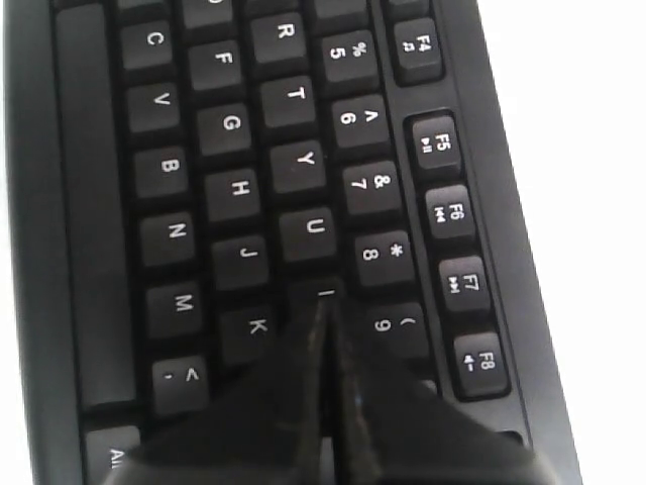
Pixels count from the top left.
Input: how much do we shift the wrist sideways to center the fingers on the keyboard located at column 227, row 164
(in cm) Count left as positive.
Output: 2.8
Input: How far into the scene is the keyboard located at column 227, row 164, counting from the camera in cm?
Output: 14.0
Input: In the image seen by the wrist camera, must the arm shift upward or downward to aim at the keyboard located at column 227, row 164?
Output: up
